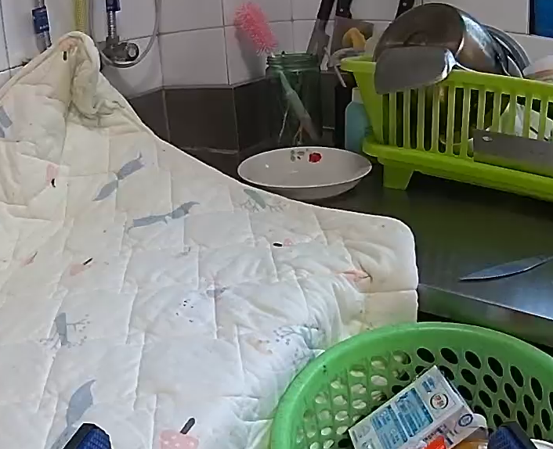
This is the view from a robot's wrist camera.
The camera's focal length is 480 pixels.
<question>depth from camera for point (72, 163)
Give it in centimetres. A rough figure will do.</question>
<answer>about 61 cm</answer>
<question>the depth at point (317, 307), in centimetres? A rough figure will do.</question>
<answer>about 40 cm</answer>
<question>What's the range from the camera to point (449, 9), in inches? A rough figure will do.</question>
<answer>about 22 in</answer>
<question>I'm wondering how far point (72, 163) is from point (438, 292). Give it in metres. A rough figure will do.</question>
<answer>about 0.49 m</answer>
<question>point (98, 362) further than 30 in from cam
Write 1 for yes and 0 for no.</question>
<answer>0</answer>
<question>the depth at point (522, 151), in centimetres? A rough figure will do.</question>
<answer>about 51 cm</answer>
